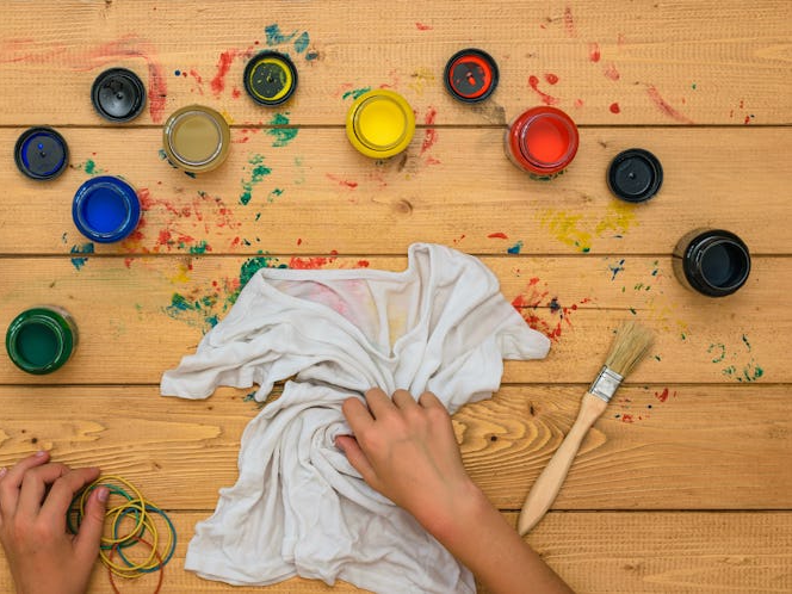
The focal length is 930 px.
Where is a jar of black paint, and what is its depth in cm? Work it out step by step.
Position in the image: (711, 261)
Edges: (673, 254), (750, 268)
Size in the image = √((750 − 673)² + (268 − 254)²) = 78 px
True size ≈ 5.4 cm
Depth = focal length × true size ÷ size in the image = 930 × 5.4 ÷ 78 = 64.4 cm
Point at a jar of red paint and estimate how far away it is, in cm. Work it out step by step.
Position in the image: (542, 142)
Edges: (507, 156), (576, 128)
Size in the image = √((576 − 507)² + (156 − 128)²) = 74 px
True size ≈ 5.1 cm
Depth = focal length × true size ÷ size in the image = 930 × 5.1 ÷ 74 = 64.1 cm
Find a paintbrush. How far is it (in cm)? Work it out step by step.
Position in the image: (586, 418)
Edges: (519, 532), (641, 327)
Size in the image = √((641 − 519)² + (532 − 327)²) = 239 px
True size ≈ 16.4 cm
Depth = focal length × true size ÷ size in the image = 930 × 16.4 ÷ 239 = 63.8 cm
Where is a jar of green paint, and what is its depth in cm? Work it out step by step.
Position in the image: (41, 339)
Edges: (11, 358), (72, 320)
Size in the image = √((72 − 11)² + (358 − 320)²) = 72 px
True size ≈ 4.8 cm
Depth = focal length × true size ÷ size in the image = 930 × 4.8 ÷ 72 = 62.0 cm
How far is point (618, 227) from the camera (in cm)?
65.2
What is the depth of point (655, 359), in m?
0.65
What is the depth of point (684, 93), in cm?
65.5
